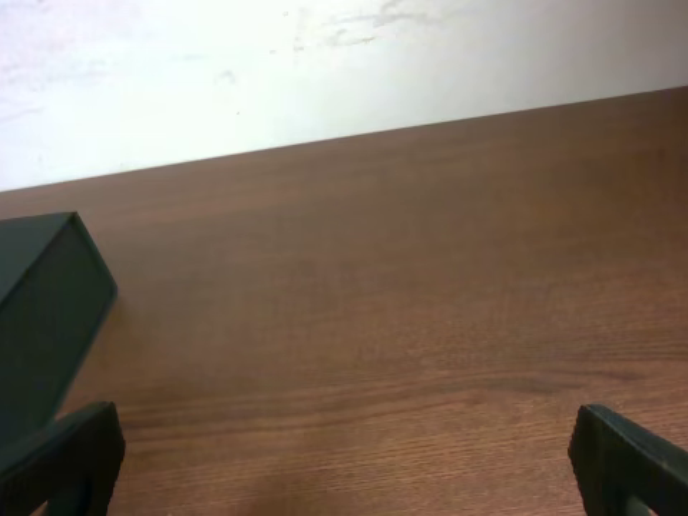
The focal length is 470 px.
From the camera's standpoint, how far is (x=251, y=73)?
55.7 cm

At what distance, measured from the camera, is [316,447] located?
10.41 inches

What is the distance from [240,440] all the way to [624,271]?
11.70 inches

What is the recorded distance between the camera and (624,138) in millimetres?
514

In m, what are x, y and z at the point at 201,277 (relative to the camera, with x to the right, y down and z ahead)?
(-0.124, 0.017, 0.406)

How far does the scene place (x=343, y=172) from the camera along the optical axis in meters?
0.530

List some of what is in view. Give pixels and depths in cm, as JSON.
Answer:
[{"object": "white wall", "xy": [323, 72], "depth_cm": 56.3}]

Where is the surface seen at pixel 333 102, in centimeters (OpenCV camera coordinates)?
(-1.3, -19.6, 58.6)

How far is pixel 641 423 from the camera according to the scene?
9.90 inches

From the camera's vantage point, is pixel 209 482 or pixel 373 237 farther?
pixel 373 237

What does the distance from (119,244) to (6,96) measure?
0.262 metres

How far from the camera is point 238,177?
1.814 ft

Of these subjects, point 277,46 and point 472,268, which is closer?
point 472,268

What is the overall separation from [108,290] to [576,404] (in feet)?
1.176

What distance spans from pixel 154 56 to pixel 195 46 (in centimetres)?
5.0

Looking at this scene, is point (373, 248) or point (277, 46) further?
point (277, 46)

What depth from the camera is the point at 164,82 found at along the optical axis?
553 millimetres

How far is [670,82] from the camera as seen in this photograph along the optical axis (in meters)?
0.609
